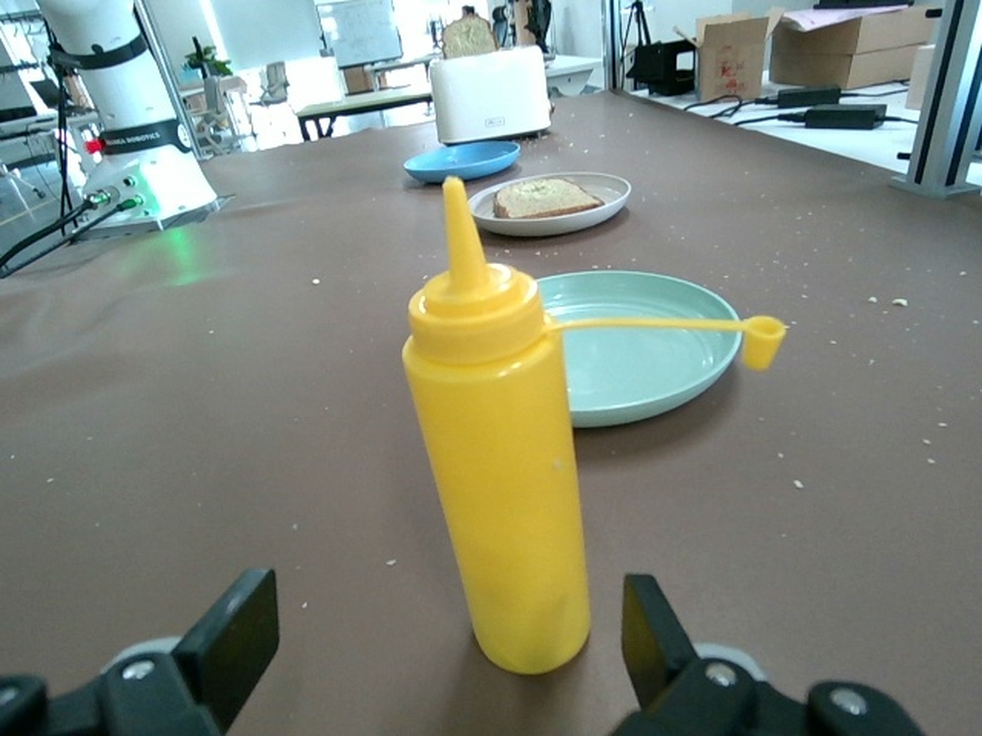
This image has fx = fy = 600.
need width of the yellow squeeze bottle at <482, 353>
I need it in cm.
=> 4.4
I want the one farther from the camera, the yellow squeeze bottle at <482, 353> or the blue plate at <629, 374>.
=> blue plate
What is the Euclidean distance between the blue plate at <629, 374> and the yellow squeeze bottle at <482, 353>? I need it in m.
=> 0.242
